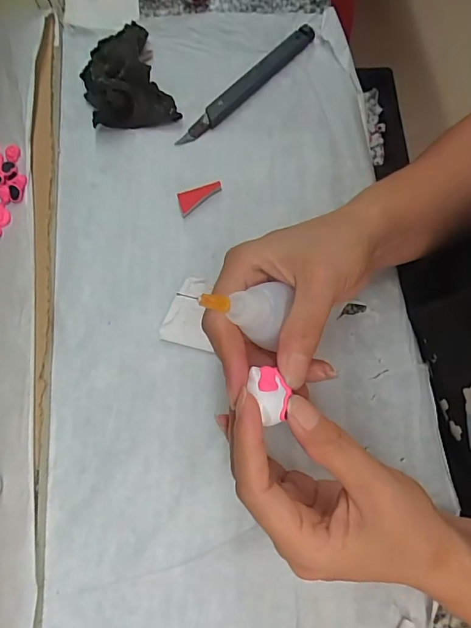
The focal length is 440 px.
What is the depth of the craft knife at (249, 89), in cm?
34.9
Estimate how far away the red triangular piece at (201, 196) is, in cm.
32.2
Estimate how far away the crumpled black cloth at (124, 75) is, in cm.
34.3
